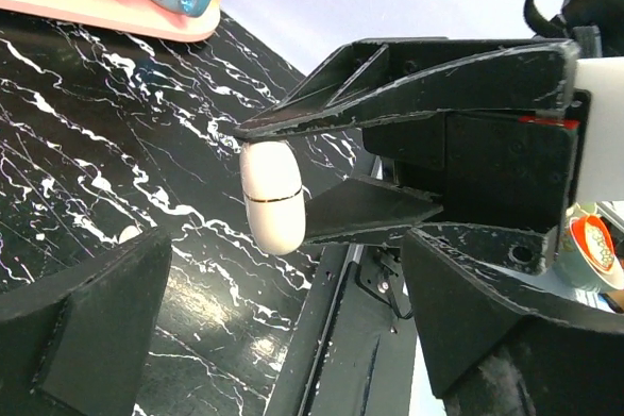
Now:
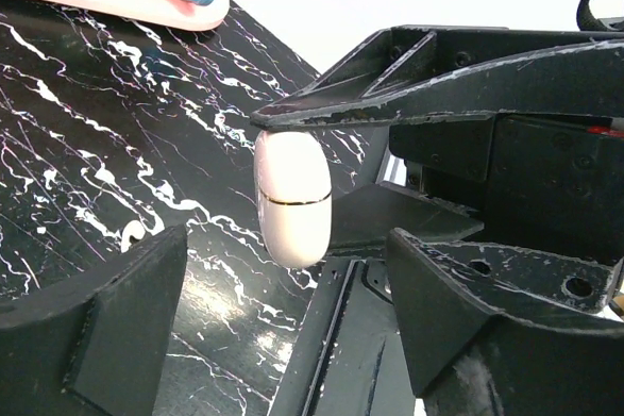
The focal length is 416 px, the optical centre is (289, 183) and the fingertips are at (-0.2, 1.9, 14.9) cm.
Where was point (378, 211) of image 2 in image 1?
[354, 202]
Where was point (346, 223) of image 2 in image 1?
[325, 215]
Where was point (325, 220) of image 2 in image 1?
[300, 212]
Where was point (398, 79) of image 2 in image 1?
[356, 88]
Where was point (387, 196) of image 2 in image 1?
[363, 188]
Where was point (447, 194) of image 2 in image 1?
[413, 183]
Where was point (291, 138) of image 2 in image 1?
[269, 146]
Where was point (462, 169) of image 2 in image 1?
[425, 160]
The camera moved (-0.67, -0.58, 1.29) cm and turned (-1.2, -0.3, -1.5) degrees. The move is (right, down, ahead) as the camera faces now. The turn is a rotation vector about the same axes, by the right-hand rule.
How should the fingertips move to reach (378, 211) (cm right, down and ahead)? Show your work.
Same point in image 1: (354, 202)
Lens distortion: small
With the camera's turn undone = (354, 202) rotated by (1.2, 0.3, 1.5) degrees = (356, 195)
Disparity in x = 356 - 378 = -22 px
Pixels from centre = 356 - 289 = 67 px
Depth = (focal length * move right - pixels from centre * move ahead) / disparity = (416 * (-0.67) - 67 * 1.29) / (-22) = (-278.72 - 86.43) / (-22) = -365.15 / (-22) = 16.6 cm
Right of the camera = (x - centre x) * depth / focal length = (378 - 289) * 16.6 / 416 = 3.6 cm
Down from the camera = (y - centre y) * depth / focal length = (211 - 183) * 16.6 / 416 = 1.1 cm
Offset = (right, down, depth) - fingertips = (3.6, 1.1, 16.6) - (-0.2, 1.9, 14.9) = (3.8, -0.8, 1.7) cm
Between the fingers? no
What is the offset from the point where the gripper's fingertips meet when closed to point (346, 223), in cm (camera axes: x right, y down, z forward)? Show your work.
Same point in image 1: (325, 215)
Lens distortion: small
With the camera's turn undone = (325, 215) rotated by (1.2, 0.3, 1.5) degrees = (326, 207)
Disparity in x = 326 - 346 = -20 px
Pixels from centre = 326 - 289 = 37 px
Depth = (focal length * move right - pixels from centre * move ahead) / disparity = (416 * (-0.67) - 37 * 1.29) / (-20) = (-278.72 - 47.73) / (-20) = -326.45 / (-20) = 16.3 cm
Right of the camera = (x - centre x) * depth / focal length = (346 - 289) * 16.3 / 416 = 2.2 cm
Down from the camera = (y - centre y) * depth / focal length = (223 - 183) * 16.3 / 416 = 1.6 cm
Offset = (right, down, depth) - fingertips = (2.2, 1.6, 16.3) - (-0.2, 1.9, 14.9) = (2.4, -0.3, 1.4) cm
Between the fingers? maybe
